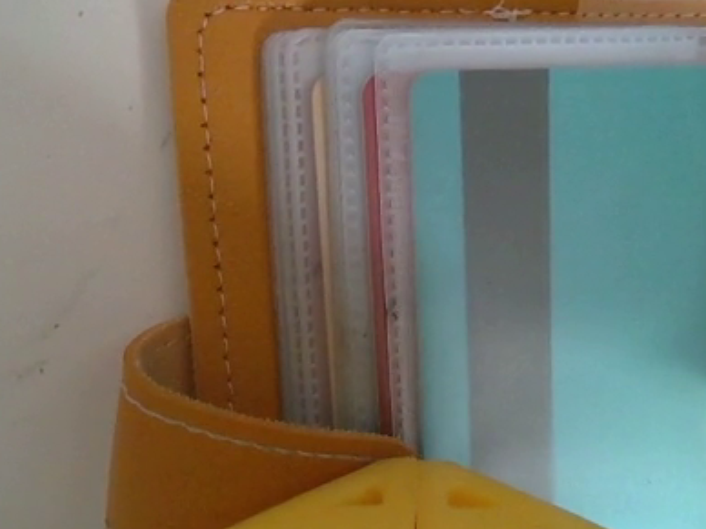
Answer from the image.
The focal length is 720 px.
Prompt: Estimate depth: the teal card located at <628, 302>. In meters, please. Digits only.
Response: 0.096

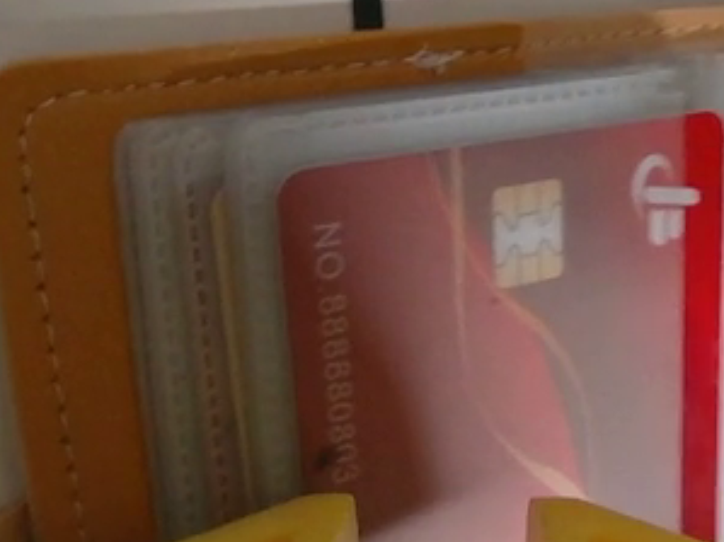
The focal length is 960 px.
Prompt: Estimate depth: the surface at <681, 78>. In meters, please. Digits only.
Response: 0.106

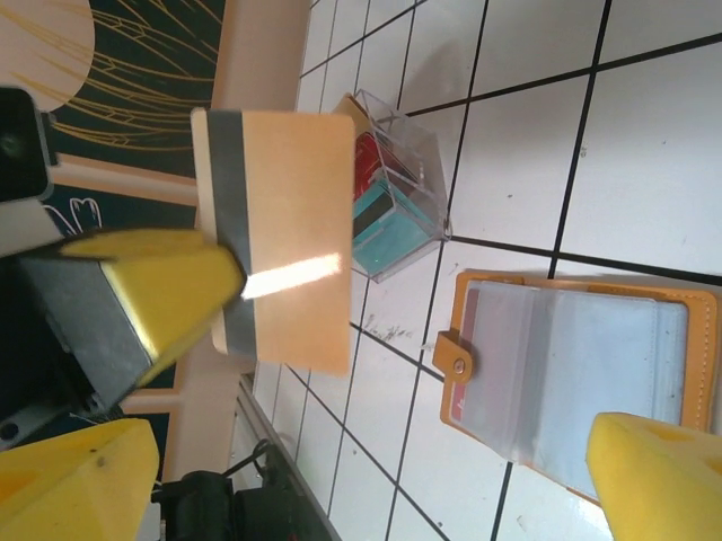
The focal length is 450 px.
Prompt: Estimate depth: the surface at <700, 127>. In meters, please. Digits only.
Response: 0.187

